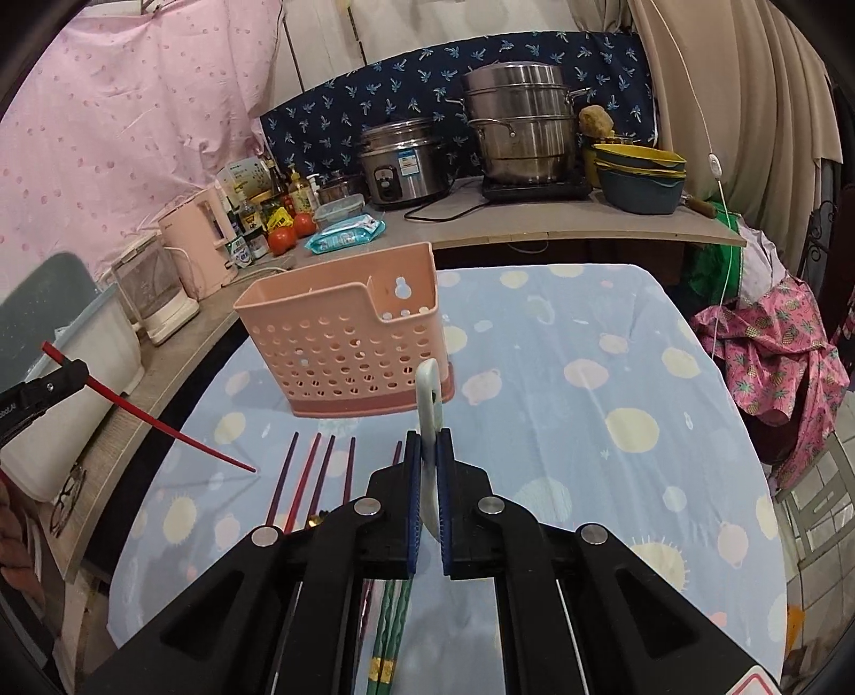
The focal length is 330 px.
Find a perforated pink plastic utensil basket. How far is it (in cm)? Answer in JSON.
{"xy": [352, 342], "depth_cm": 28.5}
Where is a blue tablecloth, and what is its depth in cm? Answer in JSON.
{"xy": [561, 332], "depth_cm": 38.0}
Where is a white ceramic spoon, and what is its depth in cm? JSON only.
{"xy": [428, 406], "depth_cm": 12.3}
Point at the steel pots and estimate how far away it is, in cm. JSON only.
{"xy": [515, 121], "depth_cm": 59.5}
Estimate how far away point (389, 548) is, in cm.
6.3
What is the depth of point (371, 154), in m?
0.797
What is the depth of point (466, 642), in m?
0.161
